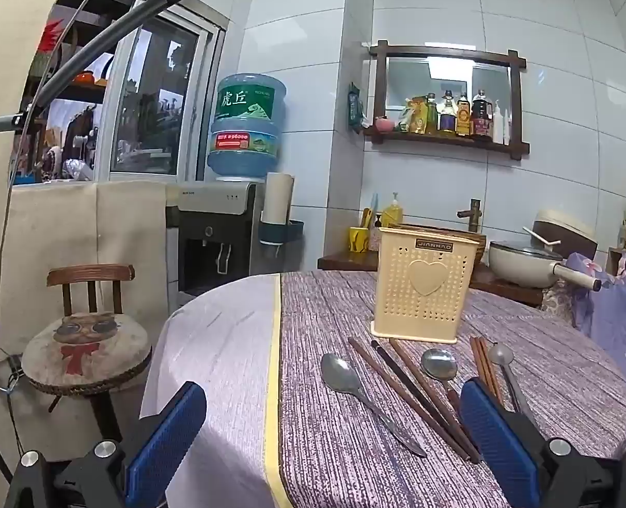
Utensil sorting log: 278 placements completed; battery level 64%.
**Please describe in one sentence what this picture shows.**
The picture shows a cloth-covered table holding spoons, chopsticks, a plastic basket and a pan in a white-tiled room, with a water dispenser and a small chair in the background and two gripper fingers in the foreground.

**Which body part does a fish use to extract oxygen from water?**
Its gills

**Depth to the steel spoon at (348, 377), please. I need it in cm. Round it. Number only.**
30

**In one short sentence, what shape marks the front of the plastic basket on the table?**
A heart shape marks the front of the basket.

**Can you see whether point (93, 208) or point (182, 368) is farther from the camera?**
point (93, 208)

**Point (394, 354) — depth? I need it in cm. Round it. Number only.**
38

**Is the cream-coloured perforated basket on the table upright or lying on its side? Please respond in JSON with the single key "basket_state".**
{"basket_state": "upright"}

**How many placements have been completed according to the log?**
278 placements

